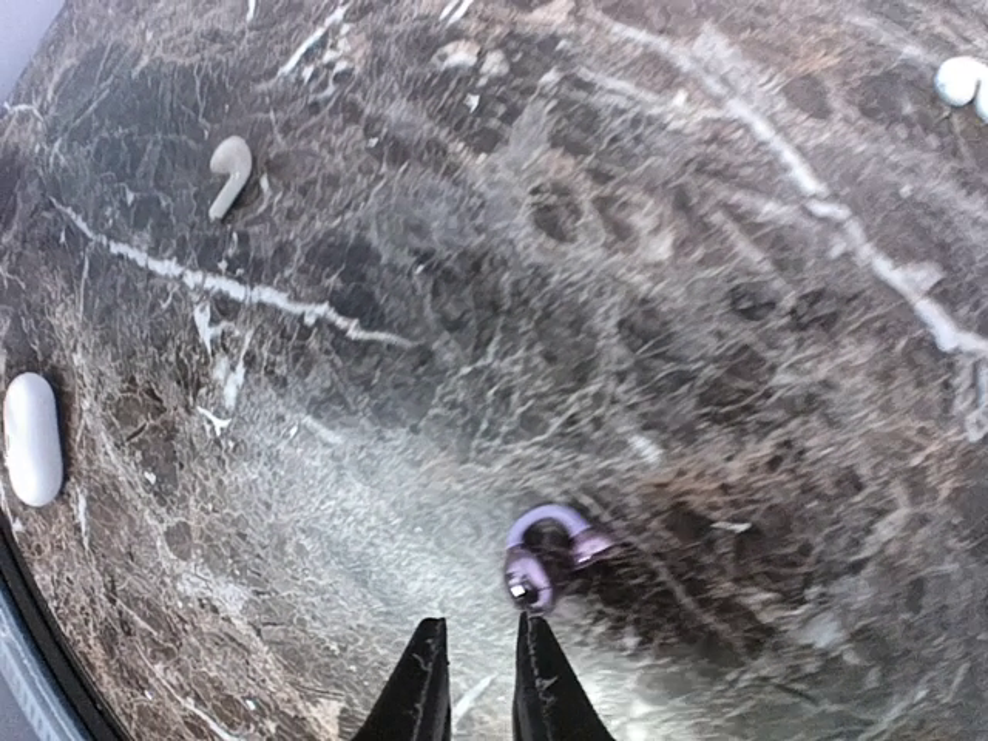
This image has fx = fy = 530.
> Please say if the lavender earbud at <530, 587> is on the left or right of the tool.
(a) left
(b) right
b
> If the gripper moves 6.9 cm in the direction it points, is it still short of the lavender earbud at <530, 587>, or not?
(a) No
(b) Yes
a
